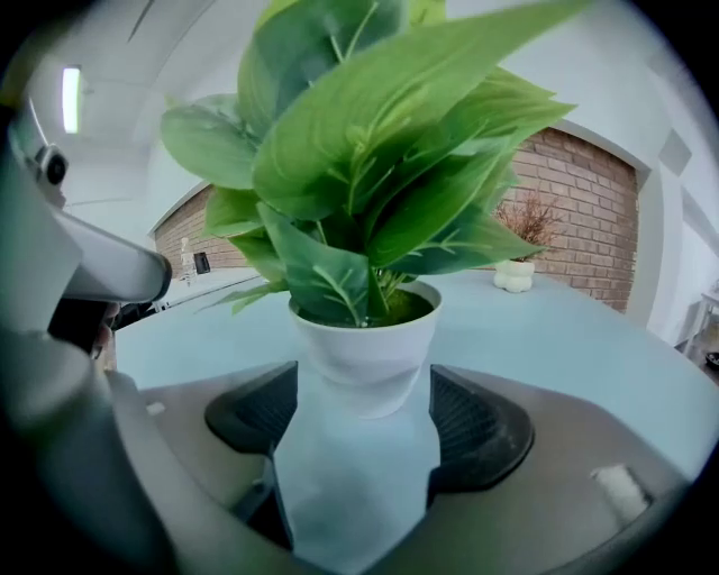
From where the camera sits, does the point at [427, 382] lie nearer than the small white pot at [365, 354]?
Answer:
no
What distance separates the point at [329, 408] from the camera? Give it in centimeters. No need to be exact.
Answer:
13 cm
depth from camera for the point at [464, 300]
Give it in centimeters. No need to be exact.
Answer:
33 cm
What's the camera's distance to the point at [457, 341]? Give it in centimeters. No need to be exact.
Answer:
20 cm
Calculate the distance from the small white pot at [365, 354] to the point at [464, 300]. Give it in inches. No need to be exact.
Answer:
13 in
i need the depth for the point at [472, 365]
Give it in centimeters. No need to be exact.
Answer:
16 cm
